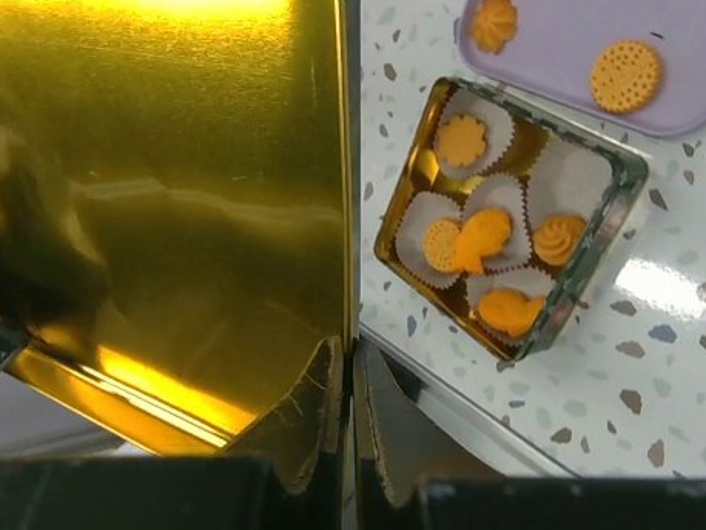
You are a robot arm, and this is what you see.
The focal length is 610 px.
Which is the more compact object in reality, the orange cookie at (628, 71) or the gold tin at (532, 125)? orange cookie
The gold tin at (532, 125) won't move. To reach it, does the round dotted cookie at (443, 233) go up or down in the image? up
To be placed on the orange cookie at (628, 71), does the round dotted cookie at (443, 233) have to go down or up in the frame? up
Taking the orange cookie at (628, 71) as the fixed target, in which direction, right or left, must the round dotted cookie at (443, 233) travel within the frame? right
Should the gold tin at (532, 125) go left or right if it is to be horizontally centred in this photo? left
